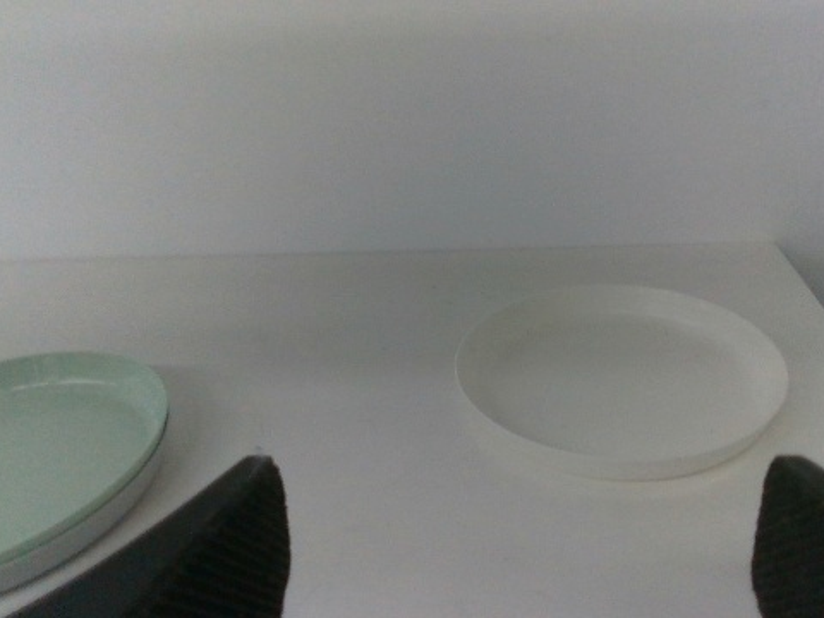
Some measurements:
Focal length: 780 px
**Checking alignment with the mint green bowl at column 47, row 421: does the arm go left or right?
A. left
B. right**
A

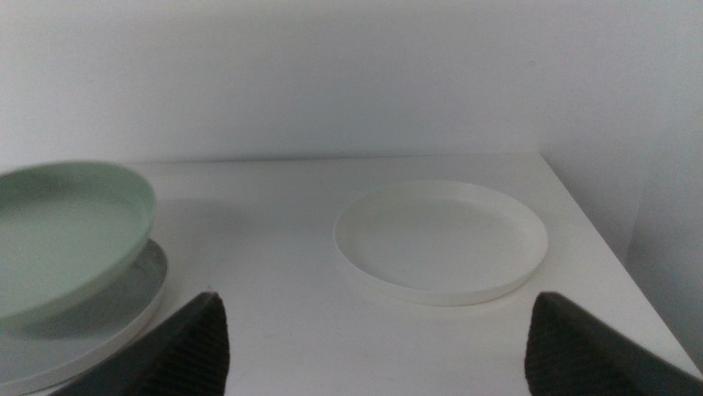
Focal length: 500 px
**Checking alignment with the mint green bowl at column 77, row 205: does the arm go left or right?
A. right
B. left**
B

